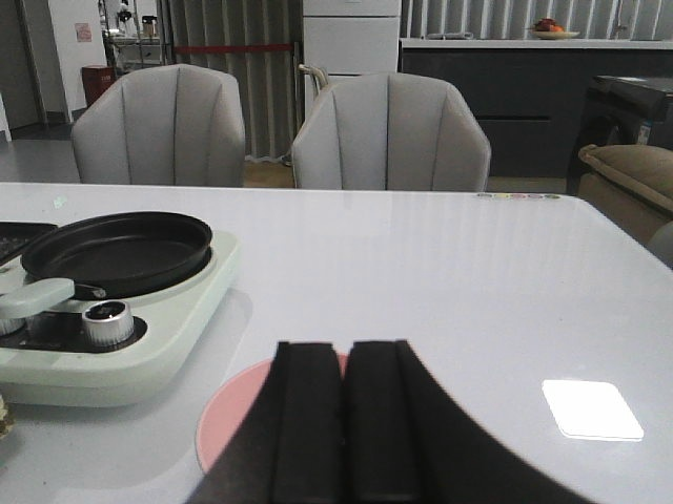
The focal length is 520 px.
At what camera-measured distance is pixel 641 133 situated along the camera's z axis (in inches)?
64.34

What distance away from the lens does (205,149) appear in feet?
4.800

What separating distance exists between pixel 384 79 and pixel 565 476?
3.838 ft

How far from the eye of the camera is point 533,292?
574 millimetres

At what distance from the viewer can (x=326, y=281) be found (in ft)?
1.946

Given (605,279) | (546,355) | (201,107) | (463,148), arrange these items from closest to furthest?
(546,355), (605,279), (463,148), (201,107)

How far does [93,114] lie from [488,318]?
50.83 inches

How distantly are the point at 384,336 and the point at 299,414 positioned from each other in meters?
0.412

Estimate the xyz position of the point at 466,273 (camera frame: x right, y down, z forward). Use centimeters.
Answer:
(15.8, 4.0, 61.6)

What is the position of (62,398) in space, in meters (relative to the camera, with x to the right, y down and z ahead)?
(-0.185, 0.109, 0.357)

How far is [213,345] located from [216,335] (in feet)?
0.059

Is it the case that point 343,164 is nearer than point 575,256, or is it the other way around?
point 575,256

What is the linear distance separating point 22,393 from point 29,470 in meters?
0.051

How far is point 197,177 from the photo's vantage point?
58.94 inches

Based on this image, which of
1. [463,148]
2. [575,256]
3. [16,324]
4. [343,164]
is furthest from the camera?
[343,164]

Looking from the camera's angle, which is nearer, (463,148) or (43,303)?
(43,303)

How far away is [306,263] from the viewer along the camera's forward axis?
0.642 m

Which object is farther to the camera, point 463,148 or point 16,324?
point 463,148

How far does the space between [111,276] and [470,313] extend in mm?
348

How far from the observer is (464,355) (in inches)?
18.15

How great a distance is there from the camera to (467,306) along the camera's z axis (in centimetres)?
54.3

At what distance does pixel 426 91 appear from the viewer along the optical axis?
1325 mm

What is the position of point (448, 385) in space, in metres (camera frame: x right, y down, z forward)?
(0.094, 0.119, 0.422)
